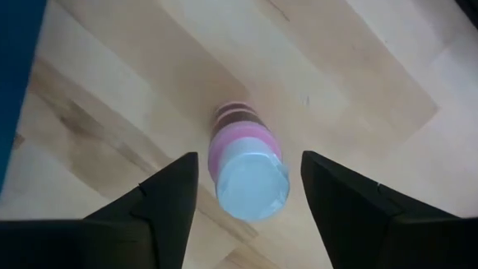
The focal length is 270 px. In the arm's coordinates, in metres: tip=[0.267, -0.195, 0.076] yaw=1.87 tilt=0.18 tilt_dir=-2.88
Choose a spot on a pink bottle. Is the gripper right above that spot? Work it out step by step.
Pink bottle: pixel (247, 159)
Where the gripper would land: (256, 164)
Offset right in the image ≈ -0.005 m
Offset up in the image ≈ 0.007 m
Image right, in the arm's axes = (cos(yaw), sin(yaw)) = (cos(1.87), sin(1.87)) = (-0.295, 0.956)
Image up, in the arm's axes = (-sin(yaw), cos(yaw)) = (-0.956, -0.295)
Move = offset right × image right + offset up × image up = -0.005 × (-0.295, 0.956) + 0.007 × (-0.956, -0.295) = (-0.005, -0.007) m
Target = tip + move = (0.267, -0.195) + (-0.005, -0.007) = (0.262, -0.202) m
Length of the move = √((-0.005)² + (-0.007)²) = 0.009 m
Lined up (within 0.02 m)? 0.009 < 0.02, so yes
